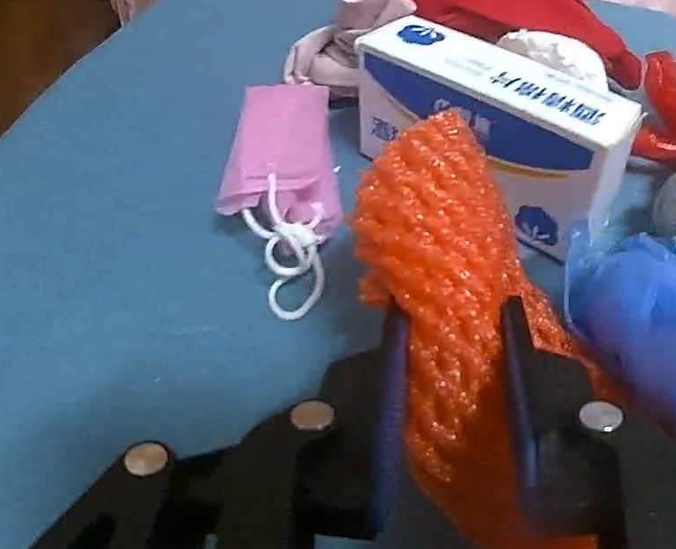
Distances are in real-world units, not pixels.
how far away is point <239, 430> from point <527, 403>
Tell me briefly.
roughly 10.2 centimetres

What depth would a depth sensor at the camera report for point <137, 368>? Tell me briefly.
Depth: 17.9 centimetres.

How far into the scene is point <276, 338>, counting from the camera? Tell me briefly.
18.2 centimetres from the camera.

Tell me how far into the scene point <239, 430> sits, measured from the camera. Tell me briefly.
16.2 centimetres.

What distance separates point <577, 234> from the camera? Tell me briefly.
Looks like 16.6 centimetres.

